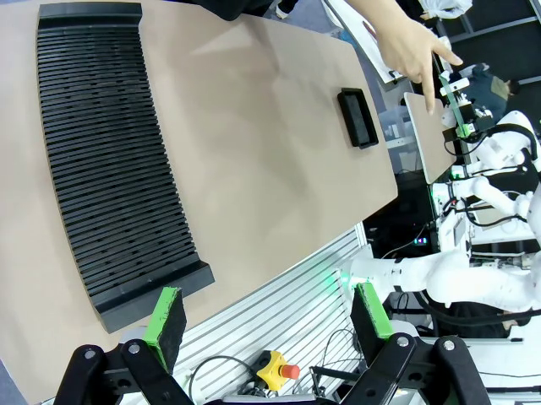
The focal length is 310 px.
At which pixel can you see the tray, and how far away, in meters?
[357, 117], 0.905 meters

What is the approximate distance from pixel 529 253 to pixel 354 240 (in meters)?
4.692

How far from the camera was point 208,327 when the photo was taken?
643mm

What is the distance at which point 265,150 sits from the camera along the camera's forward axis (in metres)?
0.626

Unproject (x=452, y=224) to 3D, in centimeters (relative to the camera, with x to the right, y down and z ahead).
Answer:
(139.0, 12.9, 205.1)

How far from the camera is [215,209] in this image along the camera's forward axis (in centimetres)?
52.3

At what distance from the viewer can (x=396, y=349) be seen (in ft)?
0.309

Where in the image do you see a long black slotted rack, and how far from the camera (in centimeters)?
[110,169], 38.2 centimeters

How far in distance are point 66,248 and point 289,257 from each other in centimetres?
43.0

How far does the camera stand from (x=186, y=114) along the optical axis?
19.88 inches

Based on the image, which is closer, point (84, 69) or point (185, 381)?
point (84, 69)

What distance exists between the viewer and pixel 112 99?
390 mm

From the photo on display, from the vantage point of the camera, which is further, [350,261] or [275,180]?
[350,261]

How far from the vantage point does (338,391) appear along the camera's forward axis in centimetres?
96.0

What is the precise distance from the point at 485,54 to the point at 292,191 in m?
4.296

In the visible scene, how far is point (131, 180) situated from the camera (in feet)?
1.320

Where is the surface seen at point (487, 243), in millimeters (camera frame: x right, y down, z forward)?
(3289, 550, 3810)

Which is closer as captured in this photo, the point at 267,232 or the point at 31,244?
the point at 31,244

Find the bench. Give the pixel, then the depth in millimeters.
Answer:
(270, 152), 636 millimeters

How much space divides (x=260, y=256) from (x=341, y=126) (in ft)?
1.568
